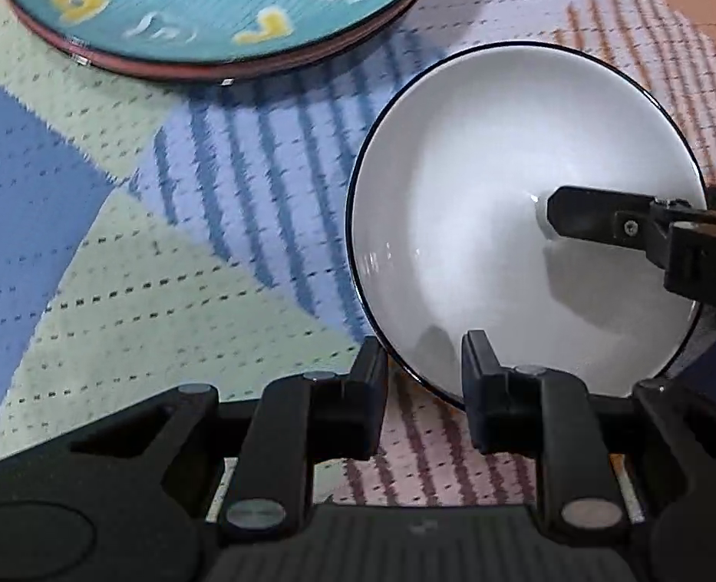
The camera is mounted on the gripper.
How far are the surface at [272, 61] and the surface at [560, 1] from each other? ~16.3 centimetres
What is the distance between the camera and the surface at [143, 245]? Estimated at 20.4 centimetres.
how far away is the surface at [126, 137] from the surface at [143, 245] I get 4.3 centimetres.
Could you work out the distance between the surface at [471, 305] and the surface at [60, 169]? They're about 16.1 centimetres apart.
